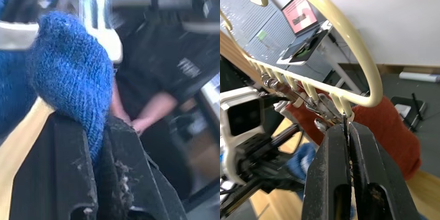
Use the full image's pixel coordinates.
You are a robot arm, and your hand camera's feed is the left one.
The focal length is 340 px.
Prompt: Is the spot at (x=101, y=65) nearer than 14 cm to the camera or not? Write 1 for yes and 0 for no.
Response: 1

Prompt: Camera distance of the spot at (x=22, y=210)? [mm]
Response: 59 mm.

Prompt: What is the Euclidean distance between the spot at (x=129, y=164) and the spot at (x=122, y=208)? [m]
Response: 0.011 m.

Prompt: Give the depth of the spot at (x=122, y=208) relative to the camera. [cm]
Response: 6.3 cm.

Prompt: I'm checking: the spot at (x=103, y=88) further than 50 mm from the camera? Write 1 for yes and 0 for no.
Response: 1

